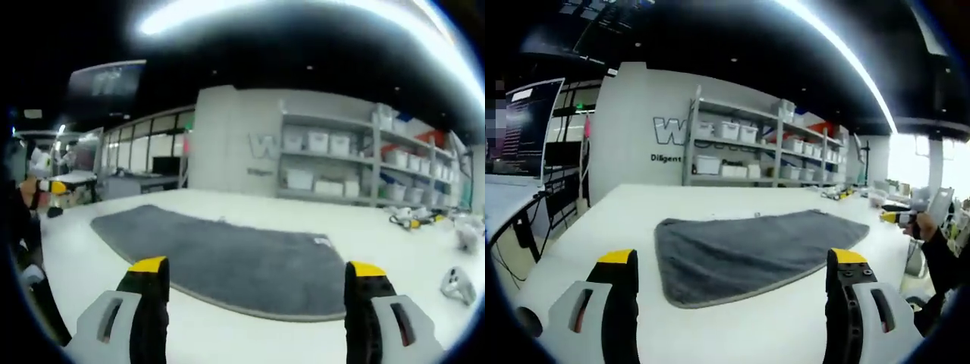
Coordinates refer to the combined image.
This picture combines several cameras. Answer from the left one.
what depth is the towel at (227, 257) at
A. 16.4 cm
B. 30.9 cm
B.
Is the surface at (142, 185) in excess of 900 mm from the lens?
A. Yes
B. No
A.
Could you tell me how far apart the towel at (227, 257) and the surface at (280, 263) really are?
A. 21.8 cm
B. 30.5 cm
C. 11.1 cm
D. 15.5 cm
C.
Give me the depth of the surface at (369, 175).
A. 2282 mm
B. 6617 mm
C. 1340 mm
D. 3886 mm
A.
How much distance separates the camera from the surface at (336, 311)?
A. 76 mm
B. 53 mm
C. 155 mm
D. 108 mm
C.
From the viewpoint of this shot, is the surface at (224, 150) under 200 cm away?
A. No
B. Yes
A.
